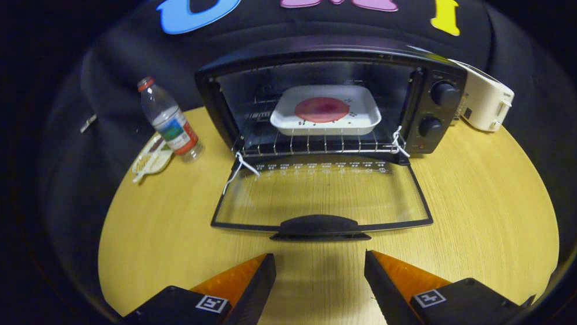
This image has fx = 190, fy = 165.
Query: Locate a dark handle and estimate the distance from the camera (cm).
Result: column 320, row 226, 17.9 cm
Query: How much distance separates the camera from the surface at column 388, row 216 in cm? Just the number.
Result: 21.0
Query: Does this frame include the black toaster oven?
Result: yes
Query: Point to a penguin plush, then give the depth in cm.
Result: not in view
Query: Can you see the white square dish?
Result: yes
